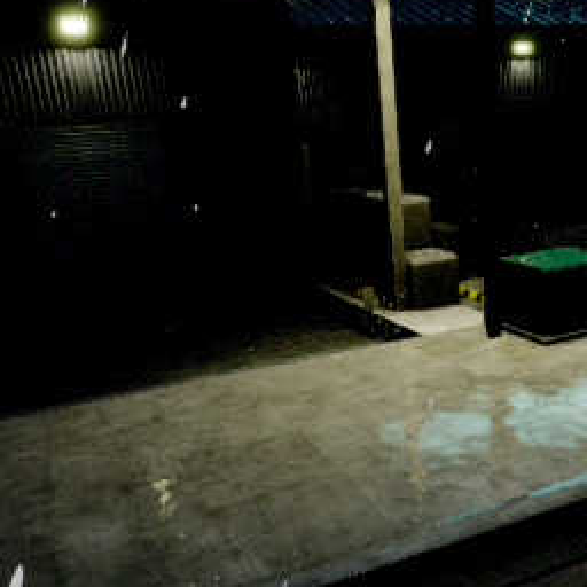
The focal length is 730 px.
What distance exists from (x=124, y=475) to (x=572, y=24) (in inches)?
744

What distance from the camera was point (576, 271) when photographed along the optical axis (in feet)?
32.6

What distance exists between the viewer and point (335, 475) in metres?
6.77

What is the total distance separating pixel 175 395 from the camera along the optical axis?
9.63 meters

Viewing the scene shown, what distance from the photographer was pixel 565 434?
7.00m

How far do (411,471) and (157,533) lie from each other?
90.6 inches

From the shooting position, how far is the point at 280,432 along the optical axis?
799 cm

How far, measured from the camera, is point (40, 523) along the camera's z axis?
6.61m

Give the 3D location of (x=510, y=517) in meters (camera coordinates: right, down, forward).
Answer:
(1.74, 1.81, 5.57)

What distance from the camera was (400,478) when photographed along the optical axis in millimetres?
6547

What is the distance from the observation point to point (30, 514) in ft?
22.4

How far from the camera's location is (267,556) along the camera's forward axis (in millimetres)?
5569

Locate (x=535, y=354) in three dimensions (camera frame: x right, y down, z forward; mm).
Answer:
(3309, 846, 9605)

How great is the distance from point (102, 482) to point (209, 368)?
581cm

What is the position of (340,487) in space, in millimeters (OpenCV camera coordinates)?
(439, 1779, 6530)
